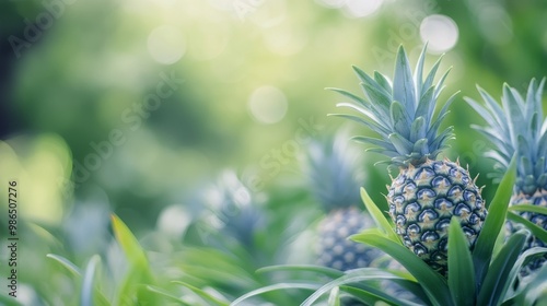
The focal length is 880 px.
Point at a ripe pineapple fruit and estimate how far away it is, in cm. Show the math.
Pixel: (418, 161)
Edges: (398, 49), (446, 270)
Size in the image = sqrt((446 - 398)^2 + (270 - 49)^2) = 226 px
Physical size: about 27.3 cm
Distance from the camera = focal length * physical size / size in the image = 880 * 27.3 / 226 = 106.3 cm
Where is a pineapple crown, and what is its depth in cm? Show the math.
Pixel: (402, 112)
Edges: (376, 71), (425, 161)
Size in the image = sqrt((425 - 376)^2 + (161 - 71)^2) = 102 px
Physical size: about 12.4 cm
Distance from the camera = focal length * physical size / size in the image = 880 * 12.4 / 102 = 107.0 cm
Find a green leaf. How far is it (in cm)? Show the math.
Pixel: (492, 224)
Edges: (477, 287), (514, 159)
Size in the image = sqrt((514 - 477)^2 + (287 - 159)^2) = 133 px
Physical size: about 15.4 cm
Distance from the camera = focal length * physical size / size in the image = 880 * 15.4 / 133 = 101.9 cm
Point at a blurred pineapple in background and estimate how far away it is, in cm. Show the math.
Pixel: (338, 202)
Edges: (328, 137), (349, 269)
Size in the image = sqrt((349 - 328)^2 + (269 - 137)^2) = 134 px
Physical size: about 24.3 cm
Distance from the camera = focal length * physical size / size in the image = 880 * 24.3 / 134 = 159.6 cm
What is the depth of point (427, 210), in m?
1.04
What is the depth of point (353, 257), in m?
1.42
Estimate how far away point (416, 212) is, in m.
1.04
